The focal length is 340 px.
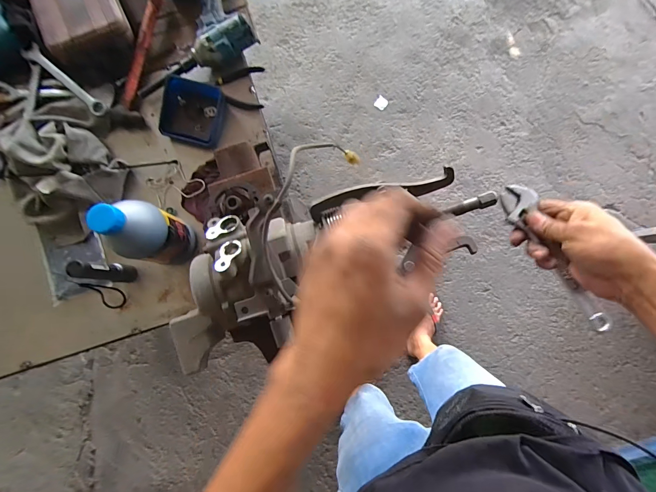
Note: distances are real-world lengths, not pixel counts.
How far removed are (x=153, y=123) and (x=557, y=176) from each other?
4.834 ft

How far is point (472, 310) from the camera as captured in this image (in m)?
1.337

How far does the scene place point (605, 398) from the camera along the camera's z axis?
4.101ft

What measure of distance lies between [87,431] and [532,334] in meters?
1.798

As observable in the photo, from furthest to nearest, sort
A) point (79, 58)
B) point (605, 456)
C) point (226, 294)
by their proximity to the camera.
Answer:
point (79, 58), point (605, 456), point (226, 294)

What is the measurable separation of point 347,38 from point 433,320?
1.215 meters

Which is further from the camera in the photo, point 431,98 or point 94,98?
point 431,98

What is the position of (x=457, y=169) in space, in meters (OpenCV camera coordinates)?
(0.541, -0.322, 1.406)

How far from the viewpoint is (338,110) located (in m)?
1.423

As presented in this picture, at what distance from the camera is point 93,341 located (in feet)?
2.053

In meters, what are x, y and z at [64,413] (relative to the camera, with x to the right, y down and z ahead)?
(-1.012, 0.643, 1.288)

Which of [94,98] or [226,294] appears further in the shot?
[94,98]

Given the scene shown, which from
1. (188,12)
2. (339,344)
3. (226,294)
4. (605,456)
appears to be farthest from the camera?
(188,12)

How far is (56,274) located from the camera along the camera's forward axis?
624 mm

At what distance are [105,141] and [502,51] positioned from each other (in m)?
1.523

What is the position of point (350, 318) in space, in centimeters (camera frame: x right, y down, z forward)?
(1.3, 4.3, 19.9)

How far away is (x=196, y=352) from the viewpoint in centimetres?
35.7

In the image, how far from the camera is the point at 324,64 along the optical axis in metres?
1.434

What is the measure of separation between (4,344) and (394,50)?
1630 millimetres

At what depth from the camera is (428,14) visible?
1.441m

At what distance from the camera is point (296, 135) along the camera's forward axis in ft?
4.686

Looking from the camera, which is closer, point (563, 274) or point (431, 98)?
point (563, 274)

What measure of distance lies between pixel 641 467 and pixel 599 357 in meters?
0.391
